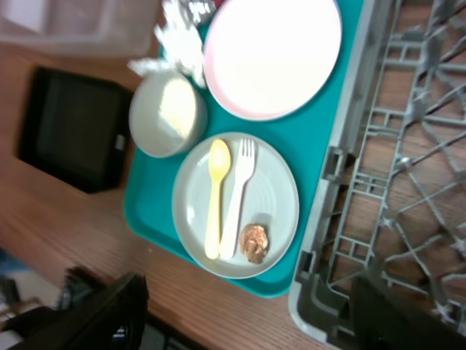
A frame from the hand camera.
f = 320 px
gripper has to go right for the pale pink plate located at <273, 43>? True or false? true
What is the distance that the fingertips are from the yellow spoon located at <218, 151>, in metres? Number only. 0.337
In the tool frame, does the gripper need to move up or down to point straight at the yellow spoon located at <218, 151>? down
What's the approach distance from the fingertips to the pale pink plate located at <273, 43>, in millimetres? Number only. 368
